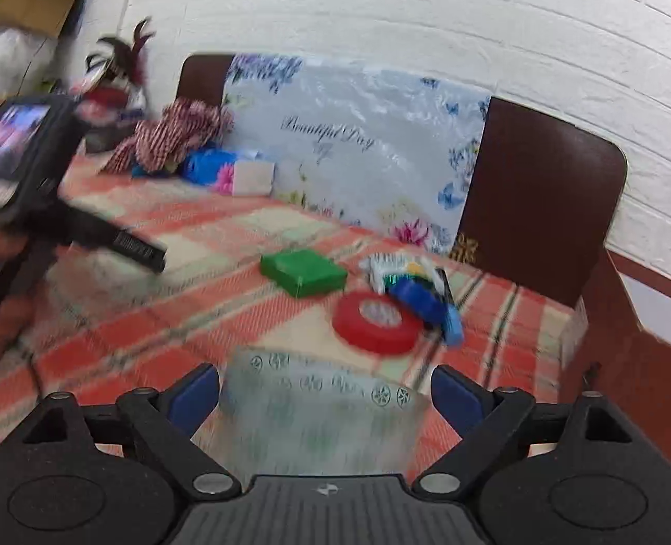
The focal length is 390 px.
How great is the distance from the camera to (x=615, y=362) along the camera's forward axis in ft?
0.564

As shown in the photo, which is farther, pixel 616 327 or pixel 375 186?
pixel 375 186

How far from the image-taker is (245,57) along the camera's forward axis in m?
0.621

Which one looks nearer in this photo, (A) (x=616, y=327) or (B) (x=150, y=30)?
(A) (x=616, y=327)

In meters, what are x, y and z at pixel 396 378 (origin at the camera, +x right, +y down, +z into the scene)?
(0.043, 0.074, 0.261)

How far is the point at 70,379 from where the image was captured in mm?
180

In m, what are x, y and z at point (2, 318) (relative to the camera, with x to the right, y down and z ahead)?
(-0.207, 0.028, 0.173)

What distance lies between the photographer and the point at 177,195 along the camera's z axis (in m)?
0.538

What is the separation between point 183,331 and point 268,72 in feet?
1.724

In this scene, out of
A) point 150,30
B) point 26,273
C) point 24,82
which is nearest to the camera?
point 26,273

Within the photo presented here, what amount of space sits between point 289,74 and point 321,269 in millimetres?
408

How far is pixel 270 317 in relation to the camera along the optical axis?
29.7cm

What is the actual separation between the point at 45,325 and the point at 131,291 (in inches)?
3.21

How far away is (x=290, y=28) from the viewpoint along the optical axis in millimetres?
587

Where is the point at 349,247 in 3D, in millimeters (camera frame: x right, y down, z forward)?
(17, -30, 470)

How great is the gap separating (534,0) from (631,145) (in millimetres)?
245

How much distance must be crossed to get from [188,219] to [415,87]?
1.181ft

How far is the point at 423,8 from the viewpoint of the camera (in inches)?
18.80

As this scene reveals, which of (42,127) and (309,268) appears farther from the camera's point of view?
(309,268)

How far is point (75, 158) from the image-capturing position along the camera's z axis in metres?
0.640

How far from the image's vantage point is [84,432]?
0.207 feet

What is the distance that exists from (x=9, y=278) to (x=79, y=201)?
317mm

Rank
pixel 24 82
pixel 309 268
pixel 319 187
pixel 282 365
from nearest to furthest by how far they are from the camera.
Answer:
1. pixel 282 365
2. pixel 309 268
3. pixel 319 187
4. pixel 24 82
